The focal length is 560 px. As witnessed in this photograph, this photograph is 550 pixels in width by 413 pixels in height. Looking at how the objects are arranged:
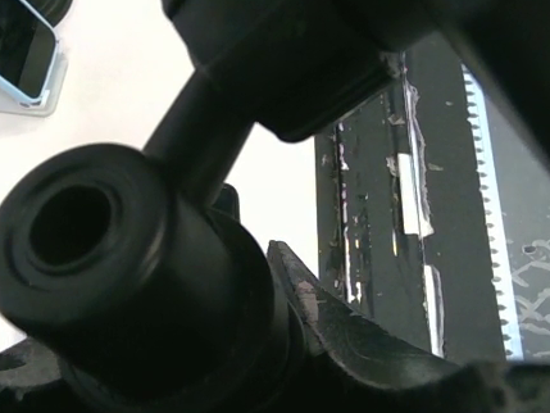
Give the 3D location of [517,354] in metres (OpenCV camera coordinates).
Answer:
(0.177, 0.109, 0.429)

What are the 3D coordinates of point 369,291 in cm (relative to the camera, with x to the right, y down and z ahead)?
(7.2, 6.5, 43.9)

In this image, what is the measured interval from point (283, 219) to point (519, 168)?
0.201 m

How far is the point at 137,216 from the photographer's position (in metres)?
0.060

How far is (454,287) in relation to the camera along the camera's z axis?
442 mm

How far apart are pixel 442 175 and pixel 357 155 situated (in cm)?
7.1

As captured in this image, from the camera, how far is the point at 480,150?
18.90 inches

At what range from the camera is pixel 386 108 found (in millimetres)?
489

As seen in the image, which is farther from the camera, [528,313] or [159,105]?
[159,105]

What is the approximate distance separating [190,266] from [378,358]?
29 mm

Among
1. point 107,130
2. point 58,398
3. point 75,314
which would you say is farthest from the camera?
point 107,130

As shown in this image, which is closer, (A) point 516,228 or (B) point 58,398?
(B) point 58,398

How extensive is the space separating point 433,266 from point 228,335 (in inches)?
15.50

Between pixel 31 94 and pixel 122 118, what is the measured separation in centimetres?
7.8

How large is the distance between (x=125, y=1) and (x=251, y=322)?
0.500m

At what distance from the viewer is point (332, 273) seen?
17.43 inches

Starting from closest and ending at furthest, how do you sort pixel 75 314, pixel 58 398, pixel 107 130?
pixel 58 398 < pixel 75 314 < pixel 107 130

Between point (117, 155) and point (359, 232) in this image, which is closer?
point (117, 155)

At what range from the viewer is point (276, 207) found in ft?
1.496

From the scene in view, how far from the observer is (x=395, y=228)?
456mm

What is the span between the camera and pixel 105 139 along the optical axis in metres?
0.466

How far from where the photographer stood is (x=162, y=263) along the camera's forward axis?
0.197 ft

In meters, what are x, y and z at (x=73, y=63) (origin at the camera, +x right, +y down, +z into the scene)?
(-0.184, -0.131, 0.486)
